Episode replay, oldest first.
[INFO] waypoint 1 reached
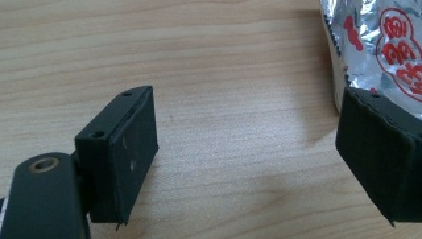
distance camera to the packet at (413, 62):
16 cm
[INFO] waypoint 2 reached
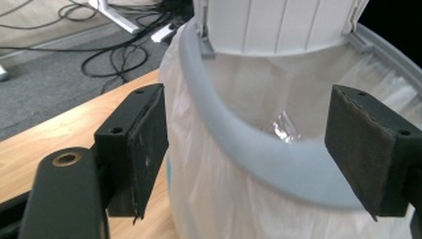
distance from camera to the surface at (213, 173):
17 cm
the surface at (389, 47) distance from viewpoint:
24 cm
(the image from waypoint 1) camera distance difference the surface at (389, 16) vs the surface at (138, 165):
8 cm
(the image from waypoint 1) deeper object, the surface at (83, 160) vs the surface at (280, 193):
the surface at (280, 193)
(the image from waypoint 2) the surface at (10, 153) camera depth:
42 cm
